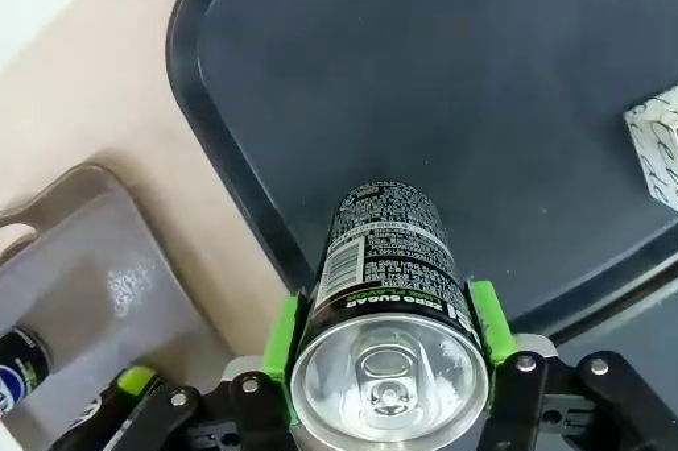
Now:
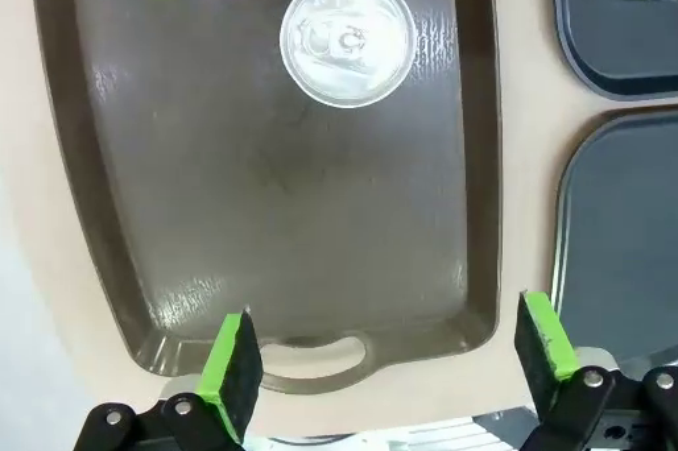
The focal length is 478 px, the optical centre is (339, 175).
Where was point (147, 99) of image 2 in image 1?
[44, 439]
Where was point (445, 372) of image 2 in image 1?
out of view
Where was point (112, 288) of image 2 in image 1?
out of view
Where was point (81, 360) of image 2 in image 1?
out of view
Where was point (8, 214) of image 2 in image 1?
out of view
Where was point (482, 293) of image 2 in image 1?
out of view
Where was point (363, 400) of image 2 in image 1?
out of view
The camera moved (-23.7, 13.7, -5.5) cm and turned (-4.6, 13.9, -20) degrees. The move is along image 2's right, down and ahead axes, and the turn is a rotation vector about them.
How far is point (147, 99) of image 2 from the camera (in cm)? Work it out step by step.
Match in image 1: (44, 439)
Lens distortion: too large to triangulate
Depth by eye: about 29.0 cm
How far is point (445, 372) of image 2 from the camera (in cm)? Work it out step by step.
Match in image 1: out of view, so can't triangulate
Depth by eye: about 40.2 cm
